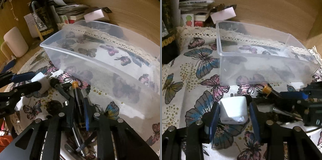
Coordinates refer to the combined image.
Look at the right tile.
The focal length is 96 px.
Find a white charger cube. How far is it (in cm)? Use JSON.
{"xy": [233, 111], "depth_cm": 9.9}
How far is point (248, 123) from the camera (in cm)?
13.7
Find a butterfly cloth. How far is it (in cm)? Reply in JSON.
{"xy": [198, 67], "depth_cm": 19.0}
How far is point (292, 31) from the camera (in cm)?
36.3
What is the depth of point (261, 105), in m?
0.16
